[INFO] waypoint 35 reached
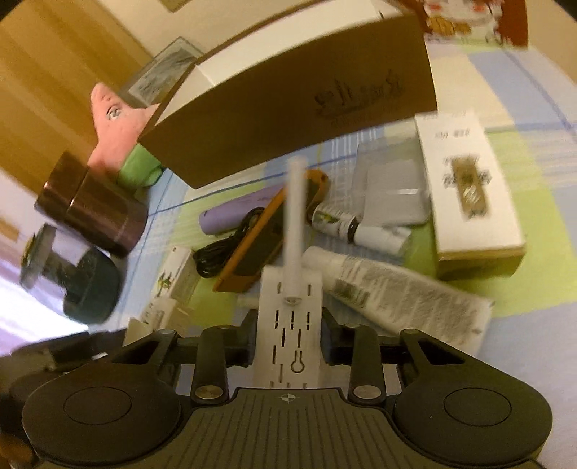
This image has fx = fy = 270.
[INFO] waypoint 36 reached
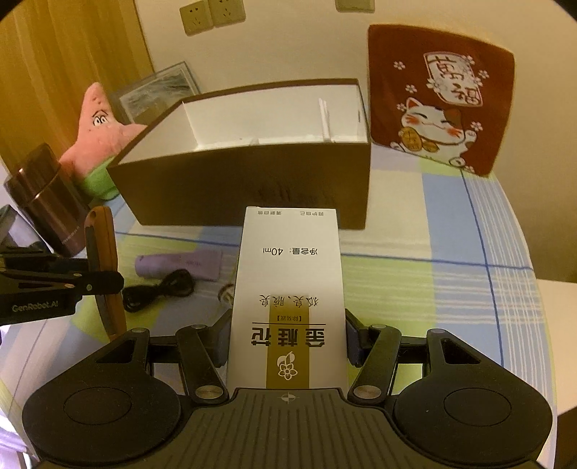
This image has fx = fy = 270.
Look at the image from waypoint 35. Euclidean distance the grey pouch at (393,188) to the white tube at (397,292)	9.4 centimeters
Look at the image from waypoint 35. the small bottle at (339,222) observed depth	20.5 centimeters
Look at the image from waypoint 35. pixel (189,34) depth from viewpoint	48.7 centimeters
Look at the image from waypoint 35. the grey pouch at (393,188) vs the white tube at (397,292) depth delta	4.0 centimeters
